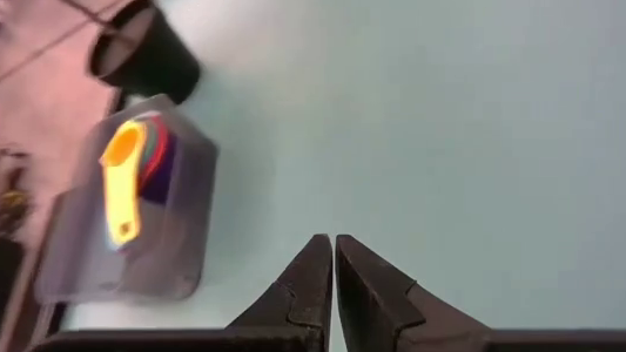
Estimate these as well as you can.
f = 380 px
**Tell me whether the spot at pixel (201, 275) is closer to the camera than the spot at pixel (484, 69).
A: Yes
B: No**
B

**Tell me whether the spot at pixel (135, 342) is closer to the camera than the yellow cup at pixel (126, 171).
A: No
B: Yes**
B

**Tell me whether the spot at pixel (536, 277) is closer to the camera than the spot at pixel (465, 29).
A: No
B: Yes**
B

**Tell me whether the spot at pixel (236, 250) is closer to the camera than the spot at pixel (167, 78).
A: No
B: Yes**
B

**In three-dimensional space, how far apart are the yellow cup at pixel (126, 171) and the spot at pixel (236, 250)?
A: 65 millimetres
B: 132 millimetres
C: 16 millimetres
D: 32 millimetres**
B

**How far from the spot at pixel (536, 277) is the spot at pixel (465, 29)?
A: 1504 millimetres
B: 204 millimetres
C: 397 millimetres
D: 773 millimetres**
B

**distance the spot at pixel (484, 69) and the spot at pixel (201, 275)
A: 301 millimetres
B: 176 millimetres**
A

